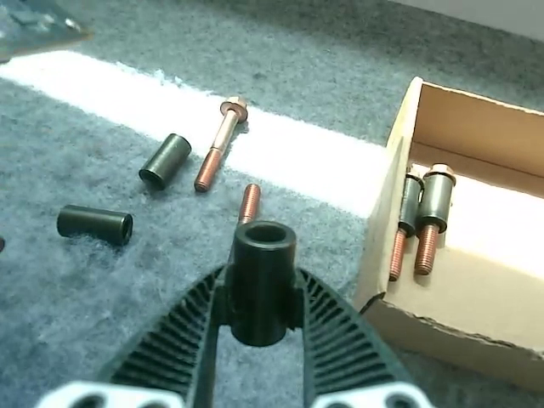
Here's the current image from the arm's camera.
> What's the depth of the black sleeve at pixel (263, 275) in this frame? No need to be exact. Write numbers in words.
four inches
